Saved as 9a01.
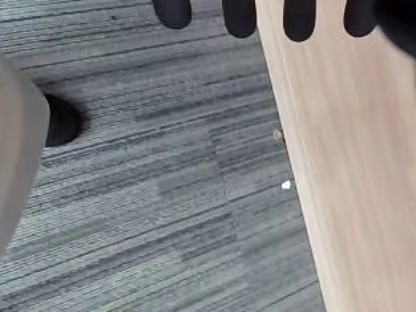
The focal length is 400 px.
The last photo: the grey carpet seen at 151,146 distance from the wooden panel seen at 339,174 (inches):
10.9
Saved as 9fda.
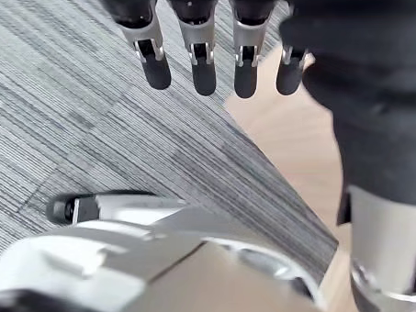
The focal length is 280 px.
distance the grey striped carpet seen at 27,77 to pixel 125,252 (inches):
20.5
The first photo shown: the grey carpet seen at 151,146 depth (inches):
23.2
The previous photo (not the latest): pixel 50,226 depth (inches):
22.5
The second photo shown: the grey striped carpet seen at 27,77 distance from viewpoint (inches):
21.2
